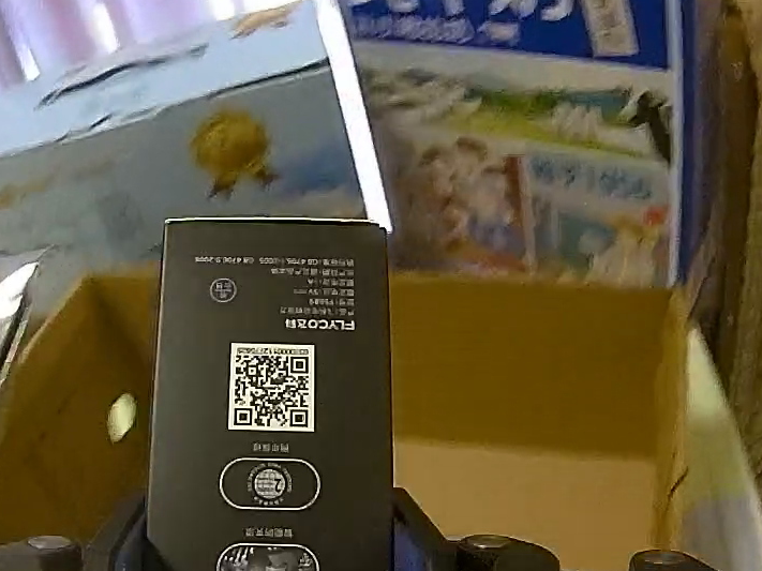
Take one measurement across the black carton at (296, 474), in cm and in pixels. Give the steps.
Actual span ≈ 3.7 cm
Edge pixels: (150, 471), (392, 476)
Apparent span = sqrt((392 - 150)^2 + (476 - 471)^2) = 242 px
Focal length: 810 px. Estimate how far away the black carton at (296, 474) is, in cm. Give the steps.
Depth = focal length * actual span / apparent span = 810 * 3.7 / 242 = 12.4 cm
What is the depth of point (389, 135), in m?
0.52
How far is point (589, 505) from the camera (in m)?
0.41
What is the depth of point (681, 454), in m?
0.27
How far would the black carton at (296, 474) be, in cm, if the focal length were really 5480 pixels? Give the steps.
Depth = focal length * actual span / apparent span = 5480 * 3.7 / 242 = 83.8 cm
